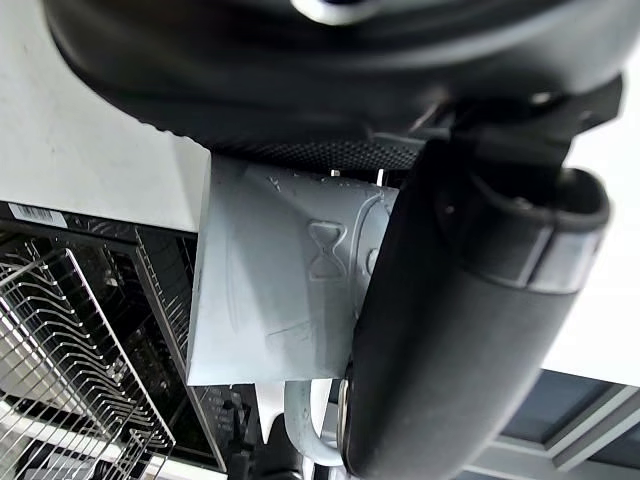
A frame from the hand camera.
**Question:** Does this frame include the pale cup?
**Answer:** Yes.

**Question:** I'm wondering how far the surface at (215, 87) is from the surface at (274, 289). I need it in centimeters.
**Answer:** Looks like 4.8 centimeters.

